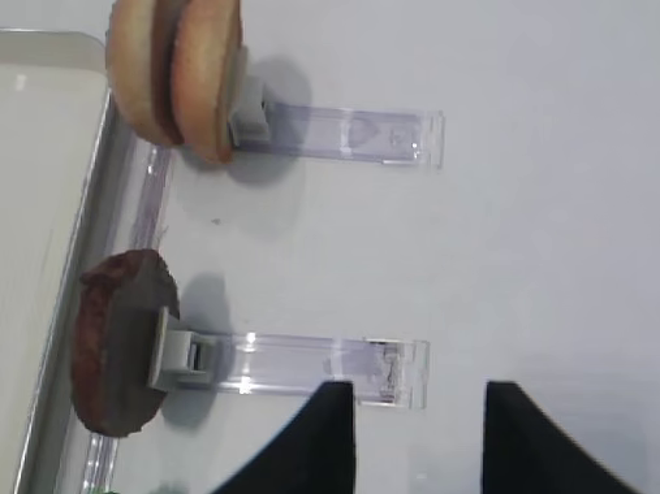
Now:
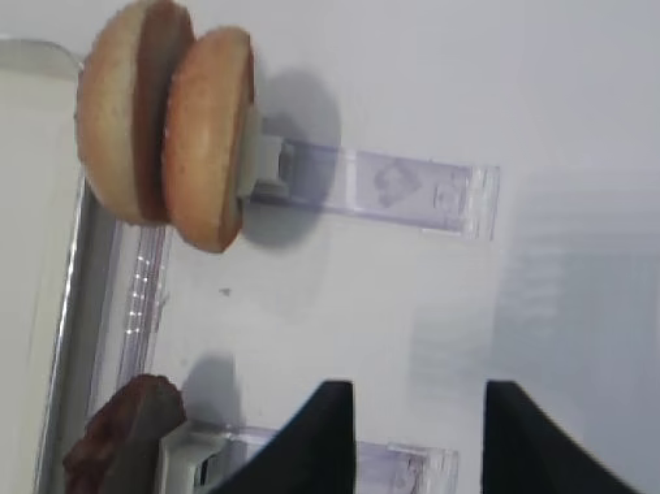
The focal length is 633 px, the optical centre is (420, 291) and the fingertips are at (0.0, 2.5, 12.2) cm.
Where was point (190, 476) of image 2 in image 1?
[185, 349]
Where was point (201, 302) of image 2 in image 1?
[195, 230]
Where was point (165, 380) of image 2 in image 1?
[165, 264]
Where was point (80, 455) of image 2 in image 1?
[95, 272]
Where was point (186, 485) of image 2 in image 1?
[181, 355]
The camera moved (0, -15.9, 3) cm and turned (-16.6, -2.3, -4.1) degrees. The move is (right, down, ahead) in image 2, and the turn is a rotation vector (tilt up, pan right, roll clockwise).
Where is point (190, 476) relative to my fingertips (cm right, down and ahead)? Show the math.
In image 1: (185, 349)
Lens distortion: small
Corrected for the turn = (185, 349) rotated by (16.6, 2.3, 4.1) degrees = (212, 148)
Parallax in y = 148 - 476 = -328 px
Pixels from centre = 148 - 291 = -143 px
Depth = (focal length * move down - pixels from centre * move ahead) / parallax = (633 * (-15.9) - (-143) * 3) / (-328) = (-10064.7 - (-429)) / (-328) = -9635.7 / (-328) = 29.4 cm
Right of the camera = (x - centre x) * depth / focal length = (190 - 420) * 29.4 / 633 = -10.7 cm
Down from the camera = (y - centre y) * depth / focal length = (476 - 291) * 29.4 / 633 = 8.6 cm
From the fingertips = (right, down, depth) - fingertips = (-10.7, 8.6, 29.4) - (0.0, 2.5, 12.2) = (-10.7, 6.1, 17.2) cm
Between the fingers? no
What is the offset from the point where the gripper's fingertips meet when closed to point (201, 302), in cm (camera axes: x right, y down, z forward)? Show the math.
In image 1: (195, 230)
Lens distortion: small
Corrected for the turn = (195, 230) rotated by (16.6, 2.3, 4.1) degrees = (219, 20)
Parallax in y = 20 - 302 = -282 px
Pixels from centre = 20 - 291 = -271 px
Depth = (focal length * move down - pixels from centre * move ahead) / parallax = (633 * (-15.9) - (-271) * 3) / (-282) = (-10064.7 - (-813)) / (-282) = -9251.7 / (-282) = 32.8 cm
Right of the camera = (x - centre x) * depth / focal length = (201 - 420) * 32.8 / 633 = -11.3 cm
Down from the camera = (y - centre y) * depth / focal length = (302 - 291) * 32.8 / 633 = 0.6 cm
From the fingertips = (right, down, depth) - fingertips = (-11.3, 0.6, 32.8) - (0.0, 2.5, 12.2) = (-11.3, -1.9, 20.6) cm
Between the fingers? no
